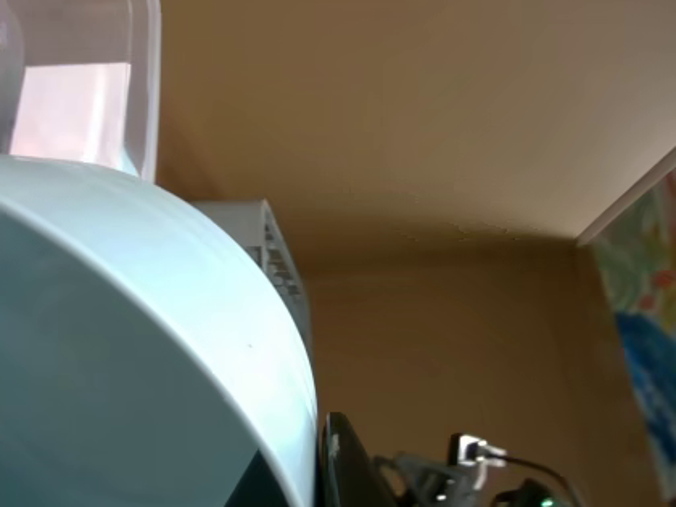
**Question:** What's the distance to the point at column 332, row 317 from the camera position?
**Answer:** It's about 50.3 inches away.

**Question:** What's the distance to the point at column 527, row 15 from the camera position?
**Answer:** It's about 22.1 inches away.

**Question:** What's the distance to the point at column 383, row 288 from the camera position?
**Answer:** It's about 51.0 inches away.

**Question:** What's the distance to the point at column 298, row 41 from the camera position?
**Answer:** It's about 22.2 inches away.

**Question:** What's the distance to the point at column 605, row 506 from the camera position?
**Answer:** It's about 43.0 inches away.

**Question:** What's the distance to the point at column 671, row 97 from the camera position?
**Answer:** It's about 28.4 inches away.

